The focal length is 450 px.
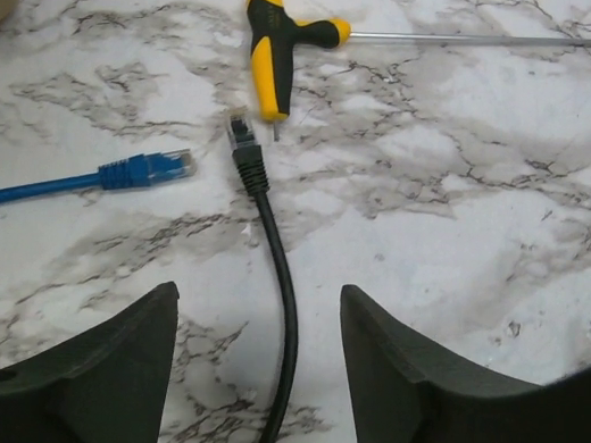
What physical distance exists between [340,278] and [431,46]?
15.0cm

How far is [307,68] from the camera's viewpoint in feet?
0.809

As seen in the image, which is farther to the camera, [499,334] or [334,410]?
[499,334]

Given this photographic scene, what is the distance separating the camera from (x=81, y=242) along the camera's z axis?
200 mm

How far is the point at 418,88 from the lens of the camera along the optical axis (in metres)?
0.254

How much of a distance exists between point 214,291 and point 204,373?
36 millimetres

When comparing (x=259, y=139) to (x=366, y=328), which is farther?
(x=259, y=139)

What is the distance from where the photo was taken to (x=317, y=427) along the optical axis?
192 millimetres

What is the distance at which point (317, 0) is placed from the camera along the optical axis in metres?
0.262

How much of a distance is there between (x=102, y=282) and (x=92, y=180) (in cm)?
4.7

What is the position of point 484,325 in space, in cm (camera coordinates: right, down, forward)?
(9.2, 5.1, 21.8)

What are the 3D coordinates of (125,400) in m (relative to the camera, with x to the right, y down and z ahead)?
(-0.037, 0.039, 0.093)

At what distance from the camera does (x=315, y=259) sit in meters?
0.215

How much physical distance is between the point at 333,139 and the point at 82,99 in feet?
0.424

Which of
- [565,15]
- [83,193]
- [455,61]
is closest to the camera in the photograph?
[83,193]

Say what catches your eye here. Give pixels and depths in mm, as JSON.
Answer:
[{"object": "blue plug", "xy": [156, 168], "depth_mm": 205}]

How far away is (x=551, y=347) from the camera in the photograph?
0.721 ft

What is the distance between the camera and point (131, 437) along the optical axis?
0.319 feet
